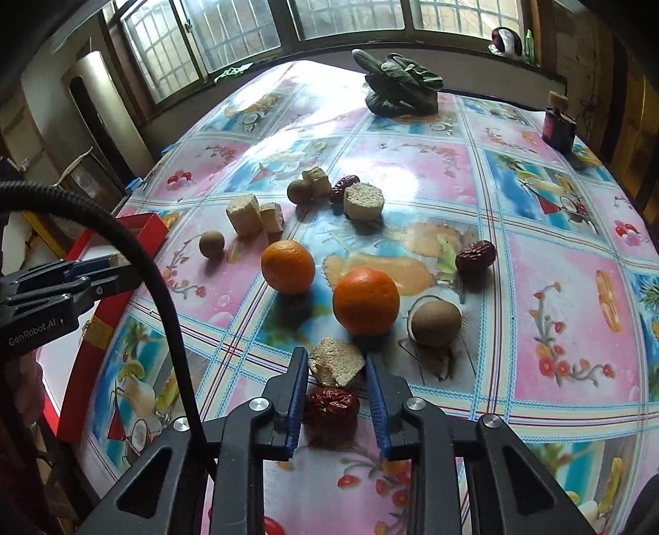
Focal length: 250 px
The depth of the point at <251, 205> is 189 millimetres.
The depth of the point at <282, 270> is 142 millimetres.
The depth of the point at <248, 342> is 149 millimetres.
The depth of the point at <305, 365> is 112 millimetres.
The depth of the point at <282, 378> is 96 millimetres.
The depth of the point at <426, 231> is 171 millimetres.
